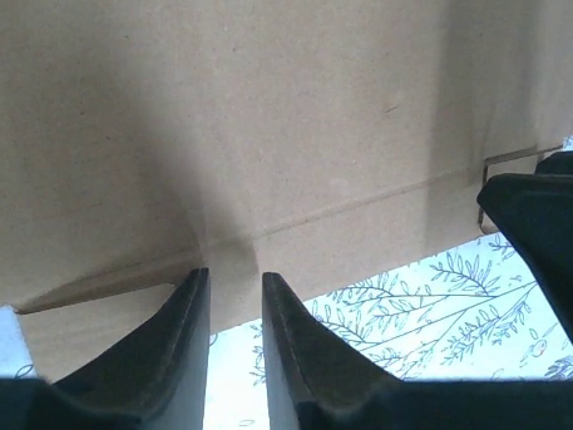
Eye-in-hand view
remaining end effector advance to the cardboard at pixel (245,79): 3.2 centimetres
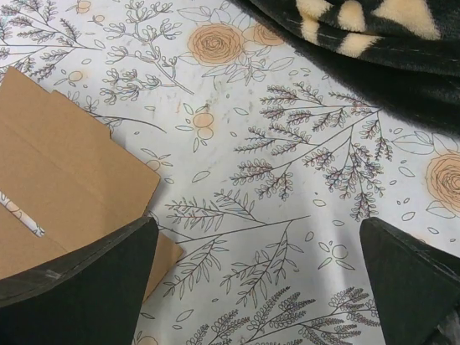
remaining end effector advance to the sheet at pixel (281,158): 6.7 centimetres
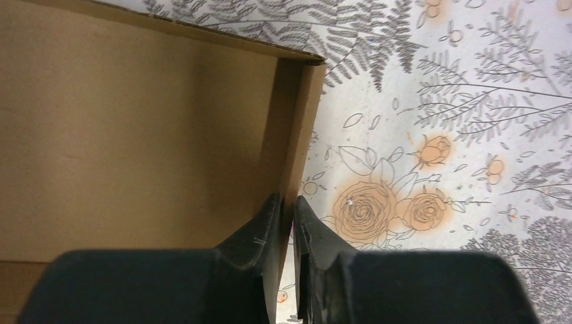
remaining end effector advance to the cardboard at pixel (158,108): 3.4 centimetres
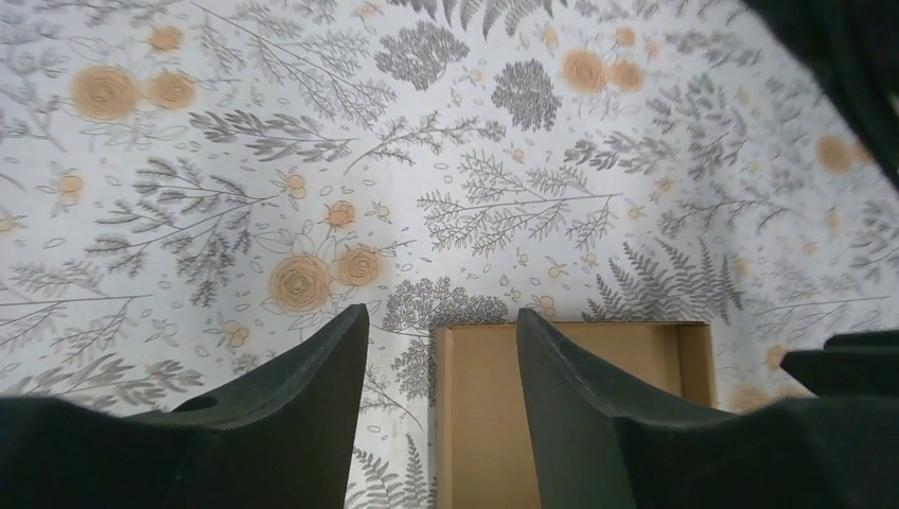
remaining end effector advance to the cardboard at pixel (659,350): 9.4 centimetres
